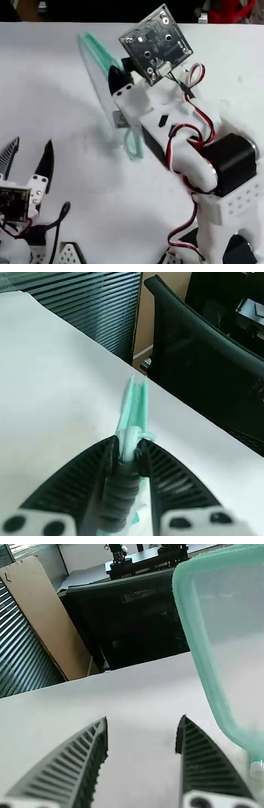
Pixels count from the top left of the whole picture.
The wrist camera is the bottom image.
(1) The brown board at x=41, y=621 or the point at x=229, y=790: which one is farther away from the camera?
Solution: The brown board at x=41, y=621.
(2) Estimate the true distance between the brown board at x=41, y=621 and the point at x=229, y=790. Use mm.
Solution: 1088mm.
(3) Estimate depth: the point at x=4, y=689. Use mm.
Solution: 870mm.
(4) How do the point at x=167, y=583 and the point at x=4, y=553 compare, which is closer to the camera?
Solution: The point at x=167, y=583.
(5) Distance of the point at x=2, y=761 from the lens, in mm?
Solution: 433mm.
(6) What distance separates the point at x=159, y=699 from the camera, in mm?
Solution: 445mm.
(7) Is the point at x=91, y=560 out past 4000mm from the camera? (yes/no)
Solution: No.
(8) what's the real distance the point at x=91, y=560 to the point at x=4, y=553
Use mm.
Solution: 793mm.
